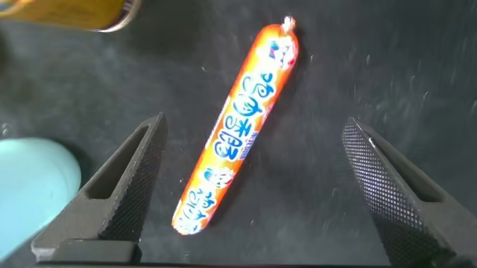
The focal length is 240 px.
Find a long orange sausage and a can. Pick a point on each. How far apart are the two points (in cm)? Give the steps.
Long orange sausage: pixel (264, 74), depth: about 13.9 cm
Can: pixel (93, 15), depth: about 13.4 cm
Difference in the image plane: about 10.1 cm
Depth difference = 13.9 - 13.4 = 0.5 cm
Straight-line distance = sqrt(difference in the image plane^2 + depth difference^2) = sqrt(10.1^2 + 0.5^2) = 10.1 cm
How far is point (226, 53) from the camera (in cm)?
16.2
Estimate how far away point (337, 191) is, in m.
0.178
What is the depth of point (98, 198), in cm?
8.2
